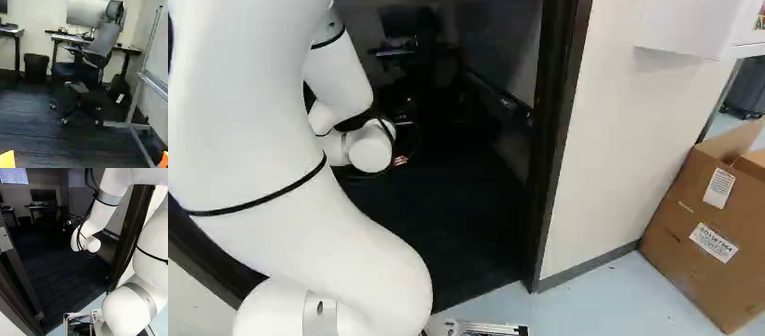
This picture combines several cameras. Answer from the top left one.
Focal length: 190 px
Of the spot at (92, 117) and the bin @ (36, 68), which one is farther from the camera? The bin @ (36, 68)
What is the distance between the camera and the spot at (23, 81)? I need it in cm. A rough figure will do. Roughly 301 centimeters
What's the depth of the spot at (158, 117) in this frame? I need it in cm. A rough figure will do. Roughly 204 centimeters
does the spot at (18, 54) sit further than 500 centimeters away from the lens Nope
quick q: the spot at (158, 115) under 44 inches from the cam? Nope
